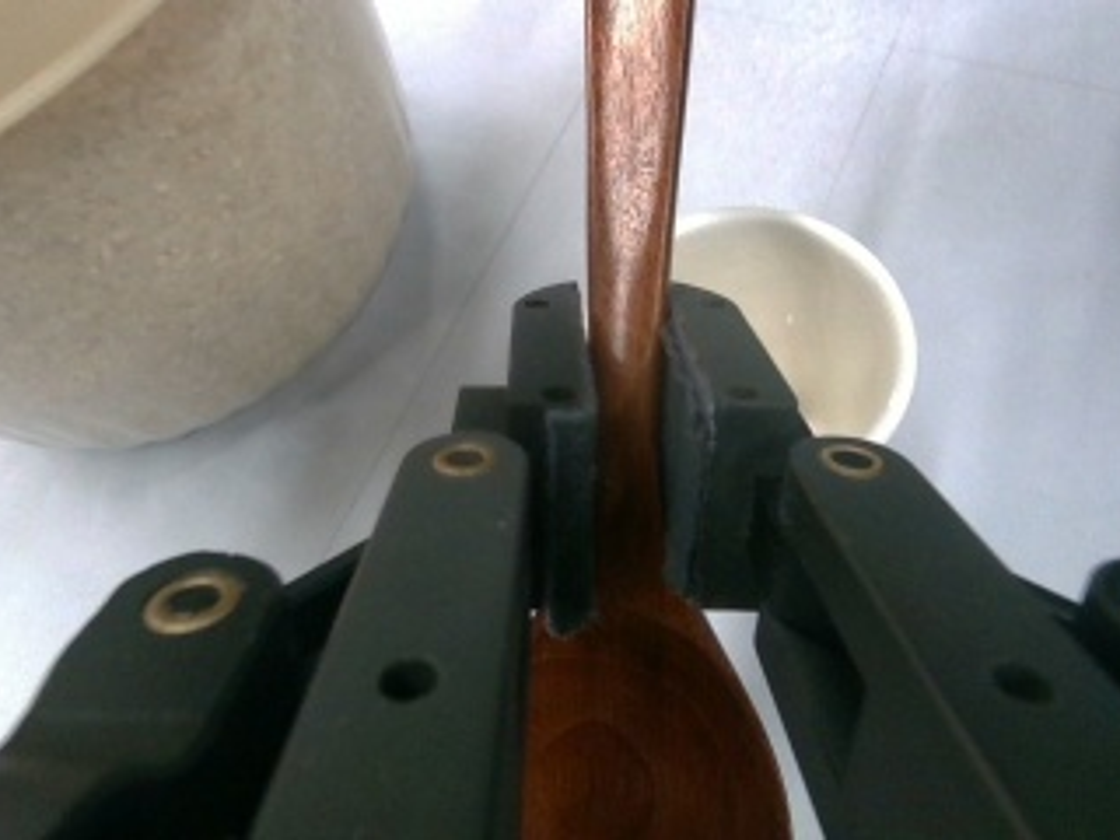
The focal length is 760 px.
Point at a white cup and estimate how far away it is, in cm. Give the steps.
Location: (813, 288)
Endpoints: (722, 212), (905, 409)
Apparent size = √((905 − 722)² + (409 − 212)²) = 269 px
Real size ≈ 5.4 cm
Distance from the camera = focal length × real size / apparent size = 760 × 5.4 / 269 = 15.3 cm
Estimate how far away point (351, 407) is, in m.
0.233
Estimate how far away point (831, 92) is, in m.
0.250
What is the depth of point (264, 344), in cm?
20.2
